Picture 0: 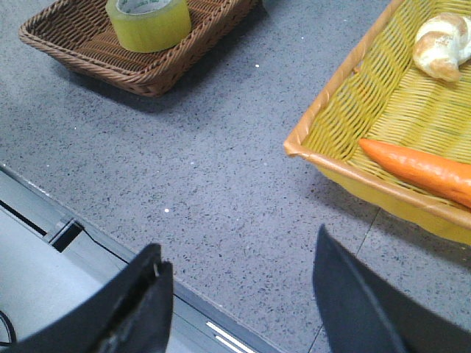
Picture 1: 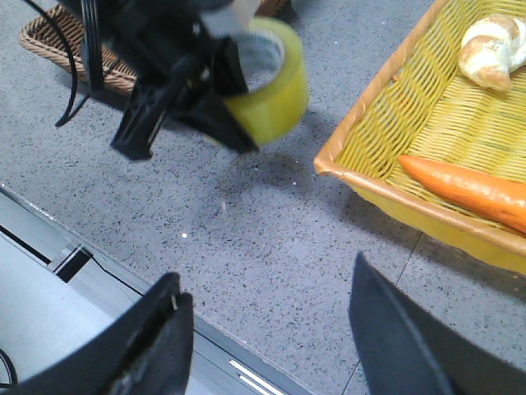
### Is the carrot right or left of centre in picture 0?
right

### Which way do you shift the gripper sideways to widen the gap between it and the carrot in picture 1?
left

